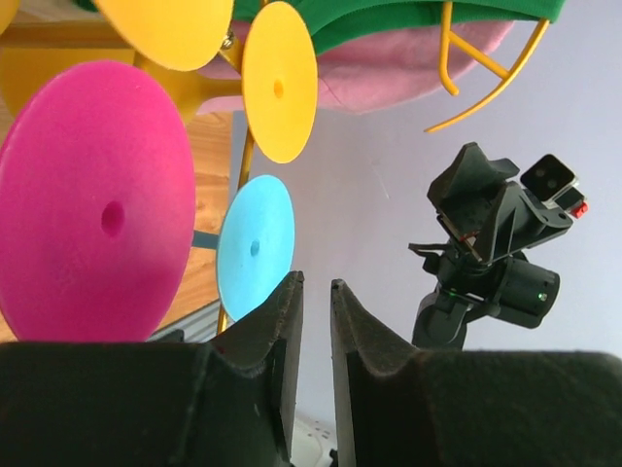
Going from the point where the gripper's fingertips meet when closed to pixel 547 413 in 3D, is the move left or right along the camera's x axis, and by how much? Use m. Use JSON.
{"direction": "right", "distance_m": 0.020}

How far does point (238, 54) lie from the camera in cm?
15.9

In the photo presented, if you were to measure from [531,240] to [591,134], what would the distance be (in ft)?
1.428

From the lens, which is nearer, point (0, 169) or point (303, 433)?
point (0, 169)

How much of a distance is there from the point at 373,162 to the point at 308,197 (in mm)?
156

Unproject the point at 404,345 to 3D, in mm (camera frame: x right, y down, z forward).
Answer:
(19, 24, 83)

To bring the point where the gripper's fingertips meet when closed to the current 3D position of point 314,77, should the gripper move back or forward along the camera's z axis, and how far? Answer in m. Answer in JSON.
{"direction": "forward", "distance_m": 0.072}

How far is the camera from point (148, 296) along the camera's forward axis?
0.109 meters

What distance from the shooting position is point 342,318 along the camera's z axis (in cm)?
9.9

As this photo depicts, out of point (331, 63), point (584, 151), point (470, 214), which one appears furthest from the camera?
point (584, 151)

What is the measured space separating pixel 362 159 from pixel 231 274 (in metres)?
0.637

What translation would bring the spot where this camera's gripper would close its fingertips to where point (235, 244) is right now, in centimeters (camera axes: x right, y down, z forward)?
(-3.6, -1.5, 2.5)

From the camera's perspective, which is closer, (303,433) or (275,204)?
(275,204)

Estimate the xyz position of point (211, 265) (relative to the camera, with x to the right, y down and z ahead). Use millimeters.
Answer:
(-216, 58, 778)

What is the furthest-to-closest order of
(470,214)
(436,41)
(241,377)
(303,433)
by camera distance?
(303,433) → (470,214) → (436,41) → (241,377)

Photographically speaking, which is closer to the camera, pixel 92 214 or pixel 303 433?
pixel 92 214

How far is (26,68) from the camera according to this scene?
0.176 m

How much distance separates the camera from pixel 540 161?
0.409 metres

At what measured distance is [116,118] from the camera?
0.087m

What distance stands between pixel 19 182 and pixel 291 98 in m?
0.157

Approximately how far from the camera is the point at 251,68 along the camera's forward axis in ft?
0.536

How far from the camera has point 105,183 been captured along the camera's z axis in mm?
87

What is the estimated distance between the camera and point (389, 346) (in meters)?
0.081

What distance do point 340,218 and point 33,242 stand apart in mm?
739

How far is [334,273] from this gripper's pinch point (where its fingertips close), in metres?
0.675

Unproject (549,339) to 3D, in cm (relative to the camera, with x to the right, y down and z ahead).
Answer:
(43.5, 19.0, 70.2)
